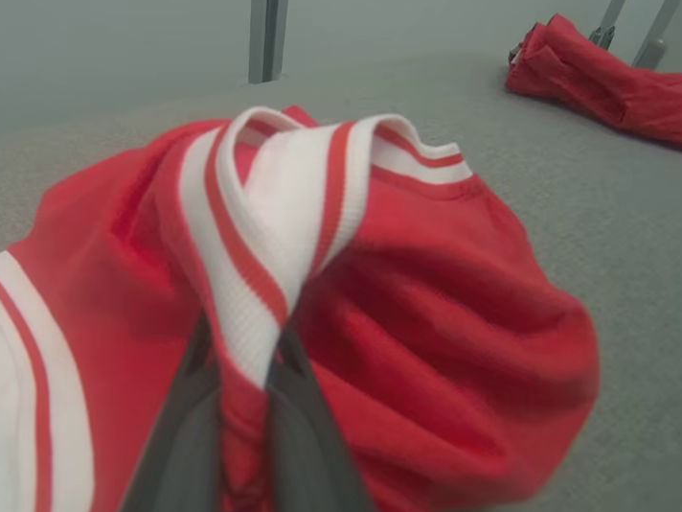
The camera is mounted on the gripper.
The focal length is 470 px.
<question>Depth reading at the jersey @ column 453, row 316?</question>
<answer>4.7 in</answer>
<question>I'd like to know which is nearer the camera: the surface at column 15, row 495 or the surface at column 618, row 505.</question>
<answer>The surface at column 15, row 495</answer>
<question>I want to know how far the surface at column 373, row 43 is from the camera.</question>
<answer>34.4 in</answer>
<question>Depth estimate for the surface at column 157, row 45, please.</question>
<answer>24.2 in</answer>
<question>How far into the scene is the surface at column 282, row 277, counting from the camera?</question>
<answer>3.2 in</answer>
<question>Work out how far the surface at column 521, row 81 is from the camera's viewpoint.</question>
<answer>17.7 in</answer>
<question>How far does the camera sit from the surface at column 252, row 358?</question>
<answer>3.0 in</answer>
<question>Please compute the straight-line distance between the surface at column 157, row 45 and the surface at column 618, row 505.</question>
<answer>26.4 in</answer>
